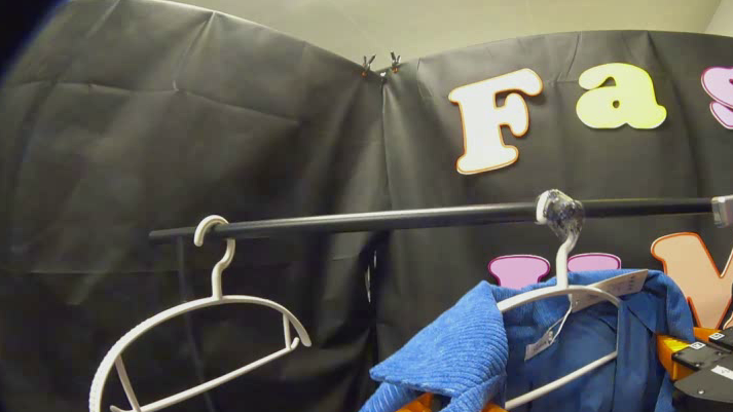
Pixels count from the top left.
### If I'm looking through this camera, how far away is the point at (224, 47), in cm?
66.3

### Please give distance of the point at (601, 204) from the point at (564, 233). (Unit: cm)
4.4

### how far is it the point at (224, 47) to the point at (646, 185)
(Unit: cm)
102.4

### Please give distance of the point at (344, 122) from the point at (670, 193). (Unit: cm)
87.4

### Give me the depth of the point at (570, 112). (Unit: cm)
65.9

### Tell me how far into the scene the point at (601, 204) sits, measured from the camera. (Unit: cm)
21.6

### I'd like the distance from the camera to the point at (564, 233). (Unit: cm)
22.4

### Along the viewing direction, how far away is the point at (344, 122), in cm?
95.3

